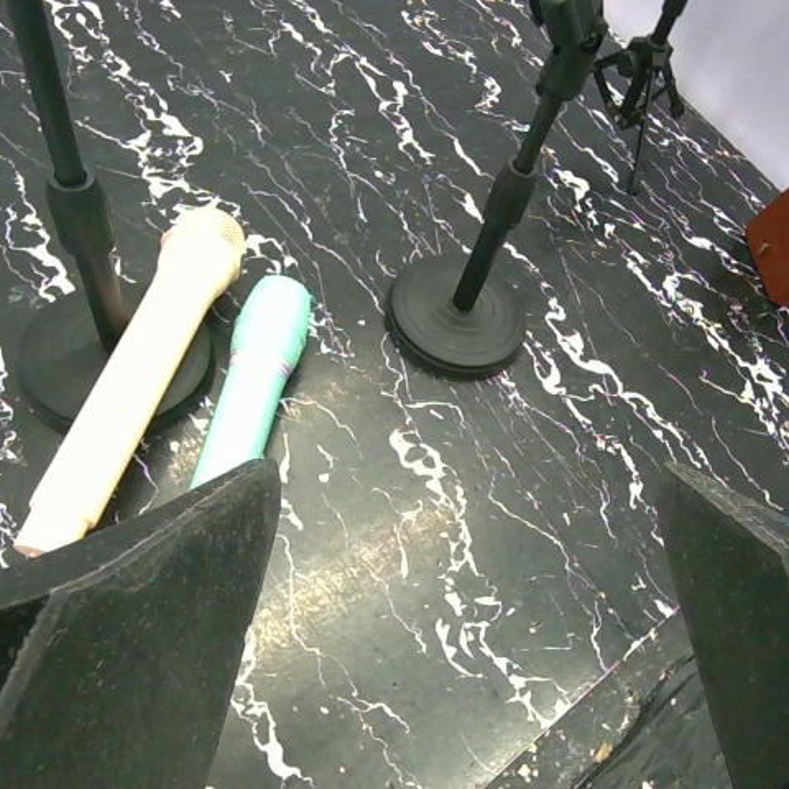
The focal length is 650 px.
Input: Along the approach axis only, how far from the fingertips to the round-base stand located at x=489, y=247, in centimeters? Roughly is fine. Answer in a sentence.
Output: The round-base stand located at x=489, y=247 lies ahead of the gripper tips, along the gripper axis, by 27 cm.
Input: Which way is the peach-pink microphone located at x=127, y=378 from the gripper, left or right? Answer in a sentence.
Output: With the gripper as reference, the peach-pink microphone located at x=127, y=378 sits to the left.
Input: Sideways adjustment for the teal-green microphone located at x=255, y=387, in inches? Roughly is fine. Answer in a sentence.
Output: The lateral move that lines the hand up with the teal-green microphone located at x=255, y=387 is 5 in to the left.
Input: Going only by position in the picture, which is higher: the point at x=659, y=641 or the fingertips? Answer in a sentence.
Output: In the picture, the fingertips appear higher than the point at x=659, y=641.
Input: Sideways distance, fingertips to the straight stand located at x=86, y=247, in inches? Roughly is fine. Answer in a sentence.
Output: Lining my fingers up with the straight stand located at x=86, y=247 takes a sideways move of 7 in to the left.
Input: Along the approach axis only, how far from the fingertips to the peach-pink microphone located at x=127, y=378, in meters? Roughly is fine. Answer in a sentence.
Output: The approach-axis offset between the TCP and the peach-pink microphone located at x=127, y=378 is 0.15 m.
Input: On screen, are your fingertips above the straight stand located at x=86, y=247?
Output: No.
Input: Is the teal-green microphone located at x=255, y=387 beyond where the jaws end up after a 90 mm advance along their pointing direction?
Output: Yes
